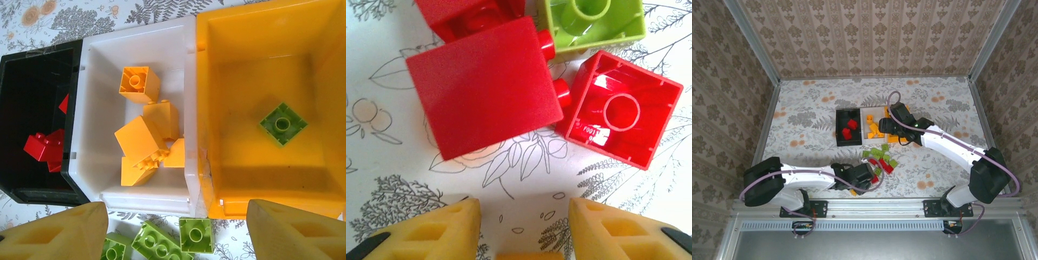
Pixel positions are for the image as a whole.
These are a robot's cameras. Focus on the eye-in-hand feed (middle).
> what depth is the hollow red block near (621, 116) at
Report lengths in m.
0.077
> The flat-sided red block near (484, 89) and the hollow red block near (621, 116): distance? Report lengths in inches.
2.0
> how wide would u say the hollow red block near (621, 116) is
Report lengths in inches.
1.3
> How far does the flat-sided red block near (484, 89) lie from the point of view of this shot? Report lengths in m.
0.060
